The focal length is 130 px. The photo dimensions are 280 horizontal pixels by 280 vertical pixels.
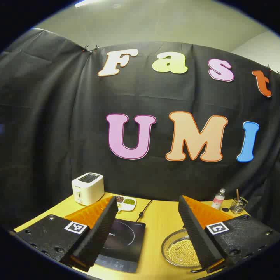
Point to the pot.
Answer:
[180,248]

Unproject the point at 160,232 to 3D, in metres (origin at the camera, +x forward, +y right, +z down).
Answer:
(0.402, 0.082, 0.470)

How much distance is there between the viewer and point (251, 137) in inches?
21.50

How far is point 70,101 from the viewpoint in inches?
30.09

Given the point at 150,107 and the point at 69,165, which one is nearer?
the point at 150,107

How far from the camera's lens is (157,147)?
0.678m

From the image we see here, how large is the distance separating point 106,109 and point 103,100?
76 mm

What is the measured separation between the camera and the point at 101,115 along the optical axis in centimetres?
74.5

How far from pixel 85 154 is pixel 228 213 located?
1023 mm

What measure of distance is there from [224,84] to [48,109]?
115.1 cm

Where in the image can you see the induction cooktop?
(125, 243)

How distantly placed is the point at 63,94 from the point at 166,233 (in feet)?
3.667

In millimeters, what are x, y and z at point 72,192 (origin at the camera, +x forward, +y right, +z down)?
(788, -539, 457)

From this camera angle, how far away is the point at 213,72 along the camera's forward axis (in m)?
0.574

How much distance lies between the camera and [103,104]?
739mm

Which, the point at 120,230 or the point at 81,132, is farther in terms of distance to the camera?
the point at 81,132

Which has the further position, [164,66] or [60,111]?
[60,111]

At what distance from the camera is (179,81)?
62.4 centimetres

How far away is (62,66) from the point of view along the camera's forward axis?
25.26 inches
